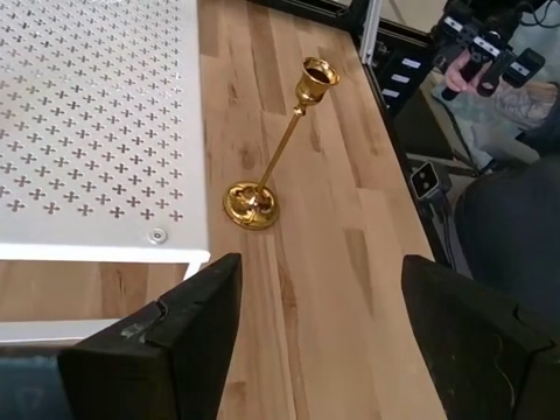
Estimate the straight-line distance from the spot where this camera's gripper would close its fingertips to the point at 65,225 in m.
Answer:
0.158

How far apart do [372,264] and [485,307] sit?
41.0cm

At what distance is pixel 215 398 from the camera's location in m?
0.083

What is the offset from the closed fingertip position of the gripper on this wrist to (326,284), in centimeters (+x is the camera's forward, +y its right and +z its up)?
(32.1, 4.0, -6.5)

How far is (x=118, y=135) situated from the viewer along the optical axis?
0.249 metres

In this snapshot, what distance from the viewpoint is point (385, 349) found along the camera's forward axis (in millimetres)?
411

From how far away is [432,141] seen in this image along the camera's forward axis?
2529 millimetres

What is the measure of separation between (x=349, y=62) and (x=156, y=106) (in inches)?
22.39

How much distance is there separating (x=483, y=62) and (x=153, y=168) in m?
0.597

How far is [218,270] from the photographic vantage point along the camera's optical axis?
0.093m

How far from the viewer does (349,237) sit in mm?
483

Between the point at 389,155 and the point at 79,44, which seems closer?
the point at 79,44

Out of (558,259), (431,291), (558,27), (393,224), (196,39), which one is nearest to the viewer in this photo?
(431,291)

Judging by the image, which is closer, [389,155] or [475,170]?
[389,155]

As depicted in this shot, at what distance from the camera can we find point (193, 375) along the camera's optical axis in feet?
0.222

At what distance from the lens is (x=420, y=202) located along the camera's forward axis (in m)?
0.556

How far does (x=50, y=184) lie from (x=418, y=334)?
209 millimetres

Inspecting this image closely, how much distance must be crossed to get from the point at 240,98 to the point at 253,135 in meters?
0.077

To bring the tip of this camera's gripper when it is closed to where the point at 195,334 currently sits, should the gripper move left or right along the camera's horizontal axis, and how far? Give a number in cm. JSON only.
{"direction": "left", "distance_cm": 2.8}

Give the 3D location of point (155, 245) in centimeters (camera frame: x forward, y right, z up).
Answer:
(21.4, -7.0, -2.0)

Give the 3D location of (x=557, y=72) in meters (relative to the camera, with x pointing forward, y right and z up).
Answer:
(2.151, 1.624, 0.803)

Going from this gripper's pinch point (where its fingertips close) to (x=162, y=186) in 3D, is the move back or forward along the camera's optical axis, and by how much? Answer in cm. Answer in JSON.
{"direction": "forward", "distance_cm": 13.1}

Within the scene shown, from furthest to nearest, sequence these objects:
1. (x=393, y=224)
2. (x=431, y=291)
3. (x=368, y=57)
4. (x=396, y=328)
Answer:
(x=368, y=57)
(x=393, y=224)
(x=396, y=328)
(x=431, y=291)

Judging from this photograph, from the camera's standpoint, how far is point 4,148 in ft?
0.709

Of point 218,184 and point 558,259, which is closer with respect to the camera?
point 218,184

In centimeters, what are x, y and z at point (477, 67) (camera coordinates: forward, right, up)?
(61.9, 33.1, 23.9)

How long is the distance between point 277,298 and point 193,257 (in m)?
0.194
